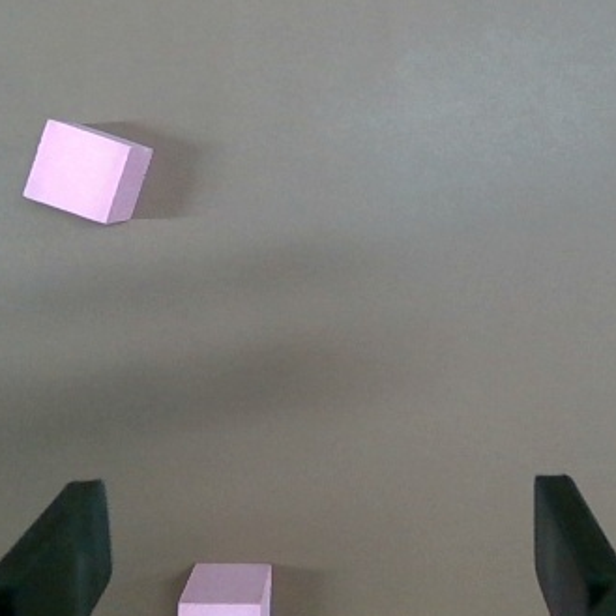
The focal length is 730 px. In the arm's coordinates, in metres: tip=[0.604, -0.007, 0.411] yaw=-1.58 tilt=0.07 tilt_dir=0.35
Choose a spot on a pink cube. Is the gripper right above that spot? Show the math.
Pink cube: at (90, 173)
Spot straight below the gripper: (365, 270)
Offset right in the image: about -0.194 m
Offset up in the image: about 0.078 m
Image right, in the arm's axes = (cos(yaw), sin(yaw)) = (cos(-1.58), sin(-1.58)) = (-0.009, -1.000)
Image up, in the arm's axes = (-sin(yaw), cos(yaw)) = (1.000, -0.009)
Move = offset right * image right + offset up * image up = -0.194 * (-0.009, -1.000) + 0.078 * (1.000, -0.009) = (0.080, 0.193) m
New position = tip + move = (0.604, -0.007) + (0.080, 0.193) = (0.684, 0.186) m
Length of the move = sqrt(0.080^2 + 0.193^2) = 0.209 m
Lined up (within 0.02 m)? 0.209 >= 0.02, so no
